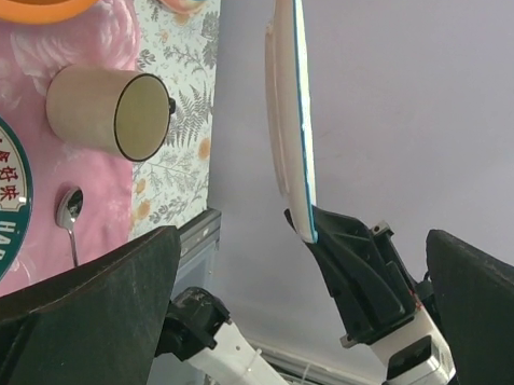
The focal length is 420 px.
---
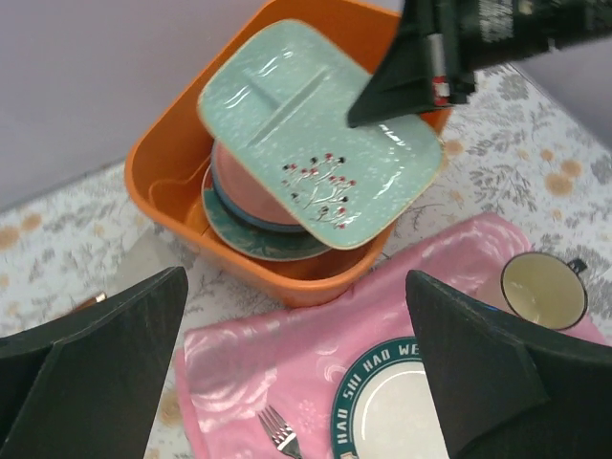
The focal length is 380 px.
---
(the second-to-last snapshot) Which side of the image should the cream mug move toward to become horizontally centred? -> right
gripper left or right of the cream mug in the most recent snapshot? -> left
